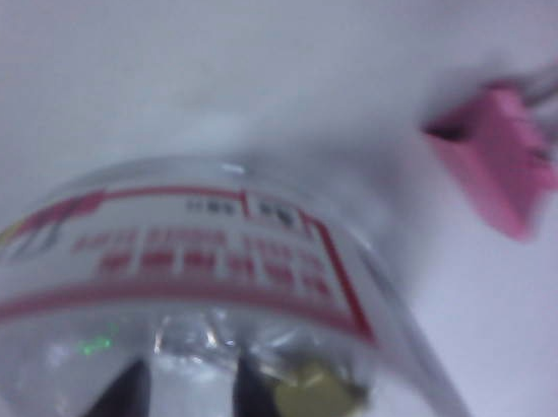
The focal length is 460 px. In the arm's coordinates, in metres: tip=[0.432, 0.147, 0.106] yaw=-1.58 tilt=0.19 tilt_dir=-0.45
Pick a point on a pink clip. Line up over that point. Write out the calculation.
Pink clip: at (489, 141)
Where the gripper would land: (196, 339)
Error right in the image: about 0.054 m
Error up in the image: about 0.047 m
Image right, in the arm's axes = (cos(yaw), sin(yaw)) = (cos(-1.58), sin(-1.58)) = (-0.009, -1.000)
Image up, in the arm's axes = (-sin(yaw), cos(yaw)) = (1.000, -0.009)
Move = error right * image right + error up * image up = 0.054 * (-0.009, -1.000) + 0.047 * (1.000, -0.009) = (0.047, -0.054) m
New position = tip + move = (0.432, 0.147) + (0.047, -0.054) = (0.479, 0.093) m
Length of the move = sqrt(0.047^2 + (-0.054)^2) = 0.072 m
Lined up before moving (within 0.02 m)? 0.072 >= 0.02, so no
